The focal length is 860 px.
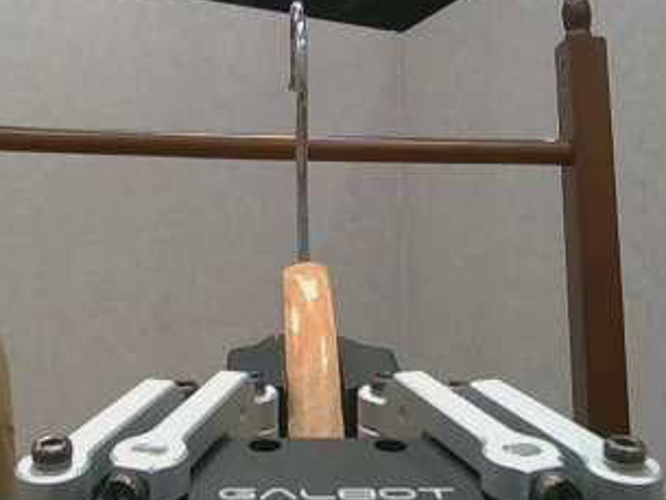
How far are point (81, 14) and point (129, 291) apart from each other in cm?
81.3

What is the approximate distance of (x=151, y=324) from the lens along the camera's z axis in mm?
2415

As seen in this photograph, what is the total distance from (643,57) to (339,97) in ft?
3.520

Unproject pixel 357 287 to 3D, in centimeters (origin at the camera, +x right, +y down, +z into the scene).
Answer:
(7.0, 10.9, 266.9)

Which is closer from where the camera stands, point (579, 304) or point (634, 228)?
point (579, 304)

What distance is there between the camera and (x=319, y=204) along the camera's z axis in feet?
8.304

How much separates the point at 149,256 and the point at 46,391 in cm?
45.8

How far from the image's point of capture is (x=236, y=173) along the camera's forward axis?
100.50 inches

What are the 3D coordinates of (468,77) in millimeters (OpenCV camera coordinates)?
(388, -500, 2470)

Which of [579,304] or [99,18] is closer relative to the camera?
[579,304]

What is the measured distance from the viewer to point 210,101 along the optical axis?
2534mm

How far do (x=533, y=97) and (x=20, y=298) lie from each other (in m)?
1.448

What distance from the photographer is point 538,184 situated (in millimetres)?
2166

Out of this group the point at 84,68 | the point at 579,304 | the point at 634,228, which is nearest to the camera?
the point at 579,304

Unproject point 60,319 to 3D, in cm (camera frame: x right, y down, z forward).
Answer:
(-74.3, 18.9, 230.9)

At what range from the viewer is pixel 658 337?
1814 millimetres

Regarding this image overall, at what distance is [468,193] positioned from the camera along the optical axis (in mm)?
2447

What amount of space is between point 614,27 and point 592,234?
1290 mm

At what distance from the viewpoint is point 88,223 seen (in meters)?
2.357

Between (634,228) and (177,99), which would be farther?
(177,99)

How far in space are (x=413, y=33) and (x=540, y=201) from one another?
82.8 cm

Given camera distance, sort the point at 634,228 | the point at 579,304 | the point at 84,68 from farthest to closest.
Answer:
the point at 84,68
the point at 634,228
the point at 579,304

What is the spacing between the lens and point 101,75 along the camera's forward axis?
7.874 feet
